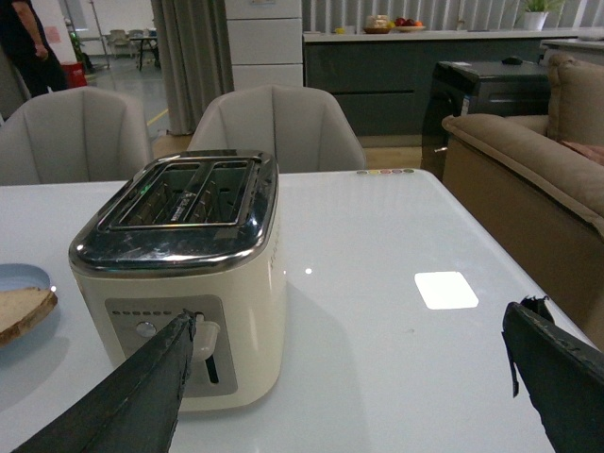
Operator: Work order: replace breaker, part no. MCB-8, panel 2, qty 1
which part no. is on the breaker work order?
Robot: The part number on the work order is MCB-8.
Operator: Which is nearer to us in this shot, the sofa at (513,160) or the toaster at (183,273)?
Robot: In this photo, of the sofa at (513,160) and the toaster at (183,273), the one closer to the camera is the toaster.
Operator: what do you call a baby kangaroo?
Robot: A joey
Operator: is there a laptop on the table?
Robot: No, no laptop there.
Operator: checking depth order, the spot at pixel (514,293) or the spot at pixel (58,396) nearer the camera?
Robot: Looking at the spot at pixel (514,293) and the spot at pixel (58,396), what sits nearer the lens is the spot at pixel (58,396).
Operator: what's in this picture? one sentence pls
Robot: A cream toaster with a shiny metal top sits on a white table, with a slice of bread on a plate to the left, gripper fingers at the edges, and chairs, a brown sofa and cabinets behind.
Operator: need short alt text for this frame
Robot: Cream toaster on a white table
